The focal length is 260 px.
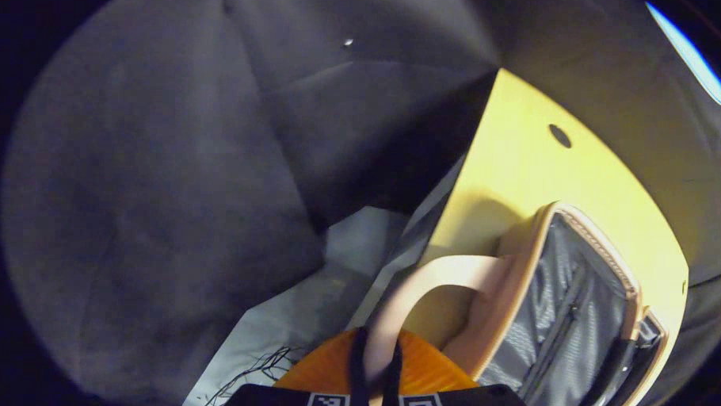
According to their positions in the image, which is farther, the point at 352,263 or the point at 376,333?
the point at 352,263

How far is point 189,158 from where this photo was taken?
273mm

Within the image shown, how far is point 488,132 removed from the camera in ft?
0.936

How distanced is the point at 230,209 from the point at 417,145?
0.545 metres

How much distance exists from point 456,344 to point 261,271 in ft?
1.862

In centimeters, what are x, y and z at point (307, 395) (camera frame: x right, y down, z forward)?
(-2.0, 7.1, 6.0)

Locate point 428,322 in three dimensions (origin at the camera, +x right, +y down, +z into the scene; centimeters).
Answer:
(5.0, 10.2, 17.0)

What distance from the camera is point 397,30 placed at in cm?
34.1

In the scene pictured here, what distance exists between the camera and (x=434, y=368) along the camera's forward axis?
0.273 feet

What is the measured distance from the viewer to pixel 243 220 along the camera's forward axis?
1.408 feet

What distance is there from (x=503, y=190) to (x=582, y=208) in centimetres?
15.6

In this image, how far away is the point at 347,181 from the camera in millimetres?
744

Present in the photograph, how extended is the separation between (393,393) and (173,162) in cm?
34.0

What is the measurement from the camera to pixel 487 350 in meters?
0.108

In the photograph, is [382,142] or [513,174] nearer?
[513,174]

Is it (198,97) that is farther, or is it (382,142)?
(382,142)

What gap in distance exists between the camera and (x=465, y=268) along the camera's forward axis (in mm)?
141

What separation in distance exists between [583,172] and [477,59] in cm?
31.9

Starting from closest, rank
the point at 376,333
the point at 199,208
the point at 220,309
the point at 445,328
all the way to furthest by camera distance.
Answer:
the point at 376,333
the point at 445,328
the point at 199,208
the point at 220,309

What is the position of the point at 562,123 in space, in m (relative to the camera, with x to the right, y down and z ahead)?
(0.369, -0.178, 0.345)

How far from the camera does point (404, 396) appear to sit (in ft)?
0.198

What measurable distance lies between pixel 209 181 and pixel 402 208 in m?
0.873

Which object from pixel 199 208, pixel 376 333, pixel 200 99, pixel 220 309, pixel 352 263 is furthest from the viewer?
pixel 352 263
